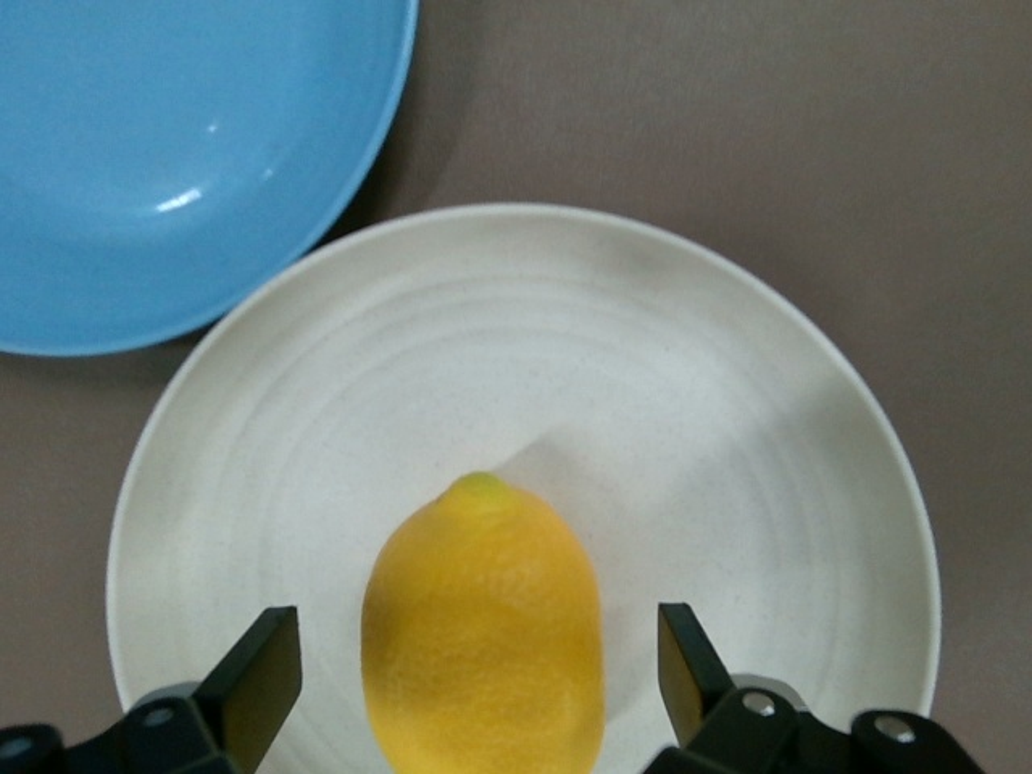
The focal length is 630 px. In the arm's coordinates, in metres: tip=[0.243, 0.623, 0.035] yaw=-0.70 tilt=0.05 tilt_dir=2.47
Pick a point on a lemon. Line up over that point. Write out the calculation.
Lemon: at (481, 613)
Spot straight below the gripper: (479, 616)
Gap right in the picture ~ 0.002 m
Gap up in the picture ~ 0.011 m
Picture right, in the arm's axes = (cos(yaw), sin(yaw)) = (cos(-0.70), sin(-0.70)) = (0.765, -0.644)
Picture up, in the arm's axes = (-sin(yaw), cos(yaw)) = (0.644, 0.765)
Move = gap right * picture right + gap up * picture up = 0.002 * (0.765, -0.644) + 0.011 * (0.644, 0.765) = (0.009, 0.007) m
Target = tip + move = (0.243, 0.623) + (0.009, 0.007) = (0.252, 0.630) m
Distance to move = sqrt(0.009**2 + 0.007**2) = 0.011 m
Lined up to begin with (within 0.02 m)? 0.011 < 0.02, so yes
